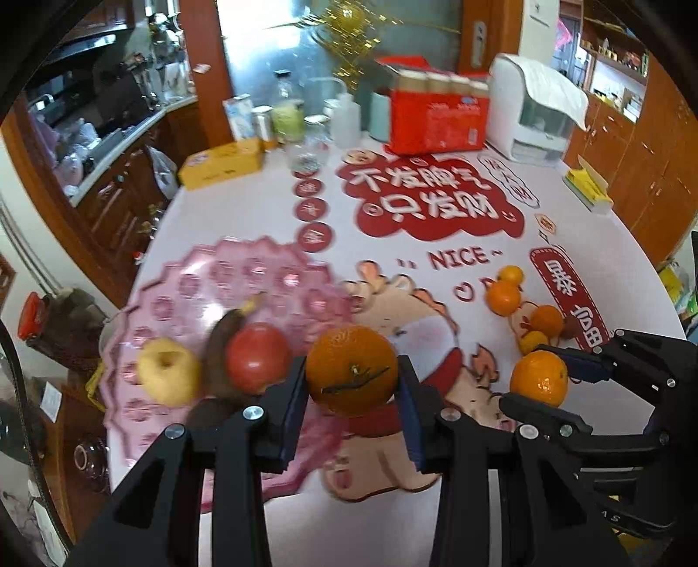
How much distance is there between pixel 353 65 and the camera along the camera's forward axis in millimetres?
481

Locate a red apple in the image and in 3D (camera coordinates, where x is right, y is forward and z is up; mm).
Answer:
[258,356], at (-73, 208, -49)

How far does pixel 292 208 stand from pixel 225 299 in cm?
20.3

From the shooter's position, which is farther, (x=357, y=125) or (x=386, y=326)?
(x=357, y=125)

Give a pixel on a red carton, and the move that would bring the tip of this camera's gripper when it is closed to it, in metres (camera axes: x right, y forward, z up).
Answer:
(438, 122), offset (0.196, 0.333, 0.406)

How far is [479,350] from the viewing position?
27.3 cm

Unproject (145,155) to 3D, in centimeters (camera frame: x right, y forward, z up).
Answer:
(-126.8, 115.0, 87.7)

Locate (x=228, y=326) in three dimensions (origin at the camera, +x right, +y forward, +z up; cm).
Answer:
(-12.7, 26.6, -3.2)

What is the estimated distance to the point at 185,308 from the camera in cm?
27.7

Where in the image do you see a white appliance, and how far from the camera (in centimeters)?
(532, 114), 41.7 centimeters

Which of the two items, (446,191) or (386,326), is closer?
(386,326)

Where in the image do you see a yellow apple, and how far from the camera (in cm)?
(168, 371), 19.6 cm

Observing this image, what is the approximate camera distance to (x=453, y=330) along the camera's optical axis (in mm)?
288

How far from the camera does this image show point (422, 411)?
80 millimetres

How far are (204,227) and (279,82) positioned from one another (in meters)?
0.355

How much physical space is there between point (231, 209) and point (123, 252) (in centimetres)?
109.4

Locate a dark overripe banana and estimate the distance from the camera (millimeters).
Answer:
(220,344), 251 millimeters

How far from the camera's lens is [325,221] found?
0.397 metres

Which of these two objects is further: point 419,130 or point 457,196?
point 419,130

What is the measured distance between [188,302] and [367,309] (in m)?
0.213

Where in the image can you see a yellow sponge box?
(586, 187)

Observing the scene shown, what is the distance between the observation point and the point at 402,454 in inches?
8.52

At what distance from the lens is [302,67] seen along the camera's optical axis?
18.77 inches
